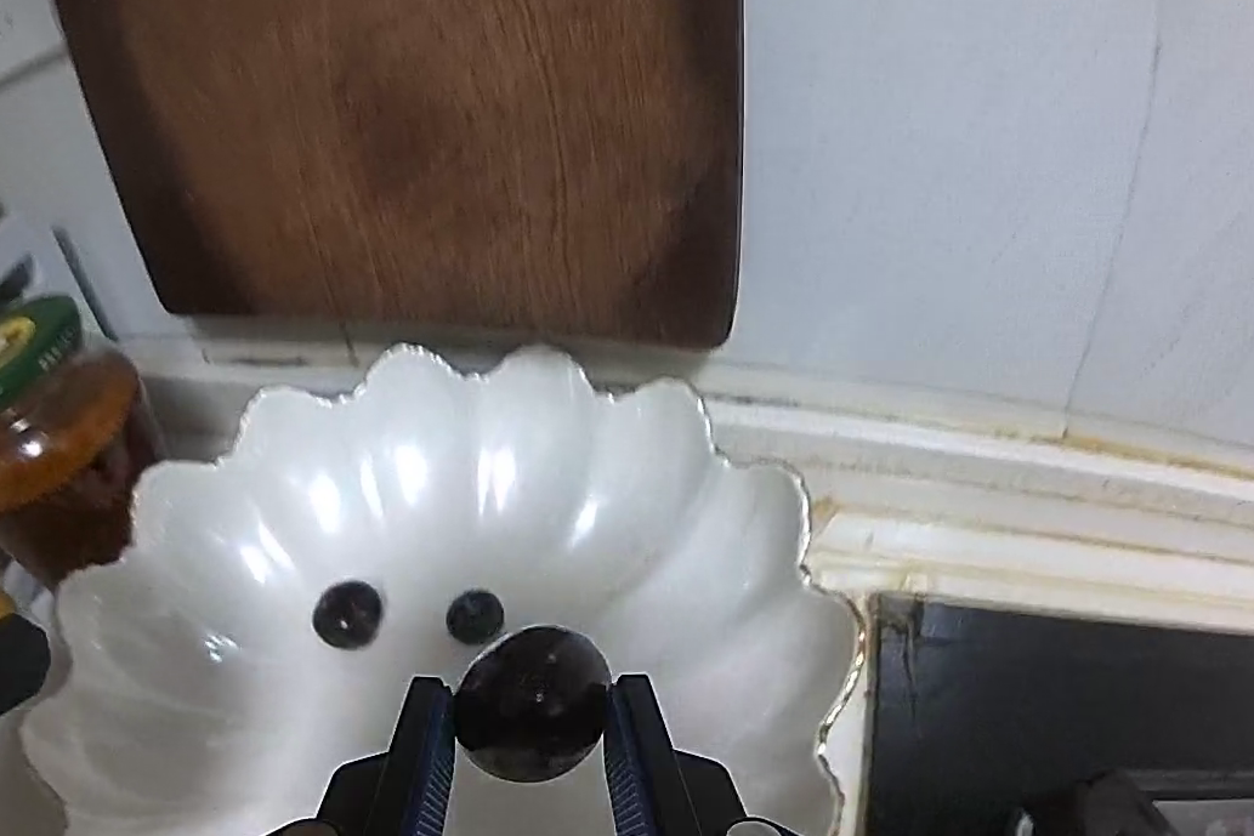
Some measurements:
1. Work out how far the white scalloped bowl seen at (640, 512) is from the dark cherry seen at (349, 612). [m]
about 0.122 meters
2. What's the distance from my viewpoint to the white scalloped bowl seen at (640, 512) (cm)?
about 29.9 centimeters
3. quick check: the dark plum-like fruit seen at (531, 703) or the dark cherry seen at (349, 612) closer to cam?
the dark plum-like fruit
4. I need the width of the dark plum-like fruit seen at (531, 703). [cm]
about 2.9 centimeters
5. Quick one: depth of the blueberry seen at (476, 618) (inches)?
about 11.2 inches
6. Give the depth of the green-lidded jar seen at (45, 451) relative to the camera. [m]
about 0.253 meters
